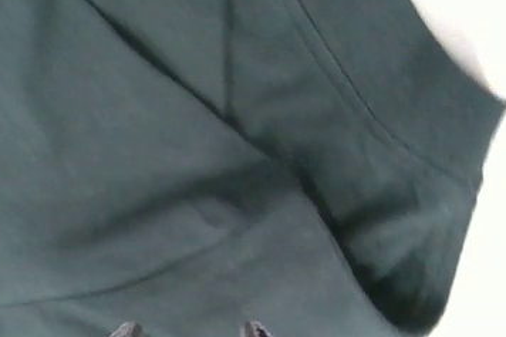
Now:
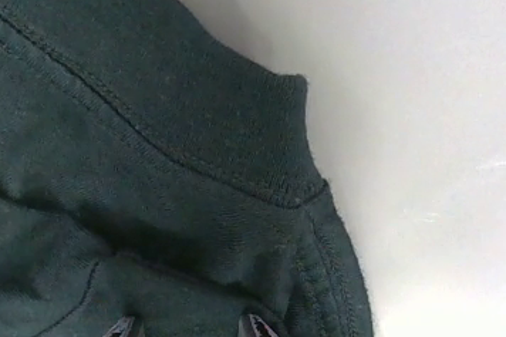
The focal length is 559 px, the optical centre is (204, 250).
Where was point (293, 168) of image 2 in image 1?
[480, 165]
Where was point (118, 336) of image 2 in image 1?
on the gripper
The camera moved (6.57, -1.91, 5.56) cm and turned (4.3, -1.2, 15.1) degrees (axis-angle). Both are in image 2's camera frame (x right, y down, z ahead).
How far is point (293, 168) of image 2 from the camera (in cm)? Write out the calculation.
Same point in image 1: (480, 165)
Lens distortion: small
With the camera's turn undone = (480, 165) rotated by (-4.3, 1.2, -15.1) degrees = (465, 136)
Disparity in x = 465 - 293 = 172 px
Pixels from centre = 465 - 204 = 261 px
Depth = (focal length · move right - pixels from centre · move ahead) / disparity = (559 · 6.57 - 261 · 5.56) / 172 = (3672.63 - 1451.16) / 172 = 2221.47 / 172 = 12.9 cm
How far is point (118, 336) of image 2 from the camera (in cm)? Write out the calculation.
Same point in image 1: it moves with the camera, so can't triangulate
Depth by eye ≈ 12.6 cm
